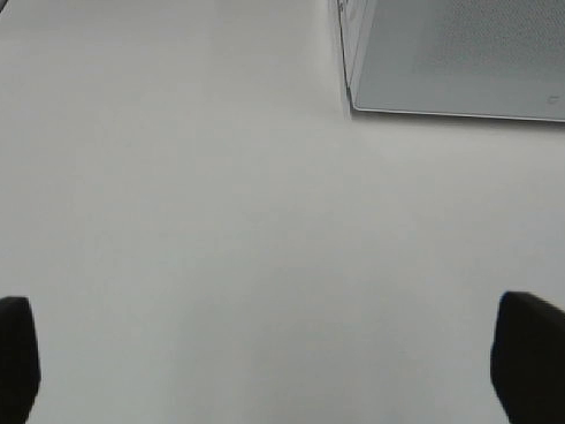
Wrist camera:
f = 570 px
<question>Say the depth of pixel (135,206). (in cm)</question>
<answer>I'd estimate 43.7 cm.</answer>
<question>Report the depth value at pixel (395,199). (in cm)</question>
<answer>It's roughly 46.0 cm from the lens.</answer>
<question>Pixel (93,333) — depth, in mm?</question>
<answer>It's 368 mm away.</answer>
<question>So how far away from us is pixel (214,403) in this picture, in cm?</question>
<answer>Roughly 34.5 cm from the viewpoint.</answer>
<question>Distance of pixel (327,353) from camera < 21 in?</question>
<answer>Yes.</answer>
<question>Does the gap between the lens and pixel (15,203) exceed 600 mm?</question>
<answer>No.</answer>
